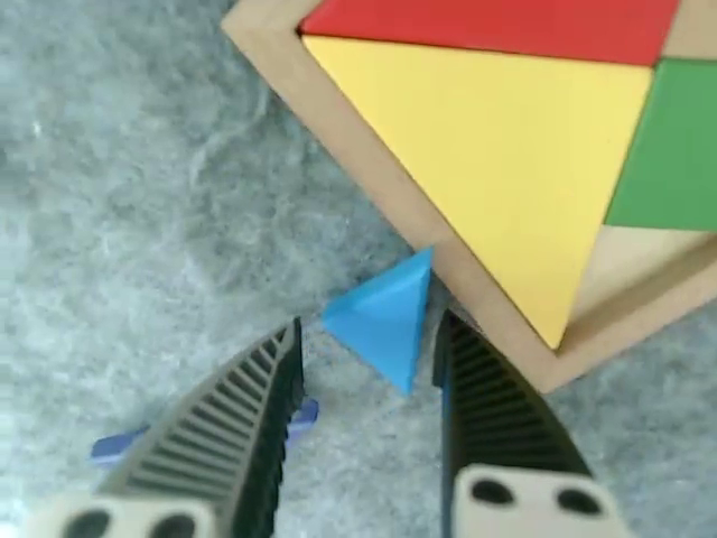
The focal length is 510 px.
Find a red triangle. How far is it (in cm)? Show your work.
Location: (603, 30)
Endpoints: (304, 32), (667, 32)
Span in the image = 667 - 304 = 363 px
Actual span ≈ 6.7 cm
Distance = focal length * actual span / span in the image = 510 * 6.7 / 363 = 9.4 cm
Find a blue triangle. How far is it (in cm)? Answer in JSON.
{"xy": [376, 319], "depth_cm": 12.3}
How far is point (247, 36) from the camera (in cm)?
9.1
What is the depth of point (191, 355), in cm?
15.0
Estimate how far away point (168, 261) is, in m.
0.131
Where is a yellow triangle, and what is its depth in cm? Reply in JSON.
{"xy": [513, 140], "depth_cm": 10.7}
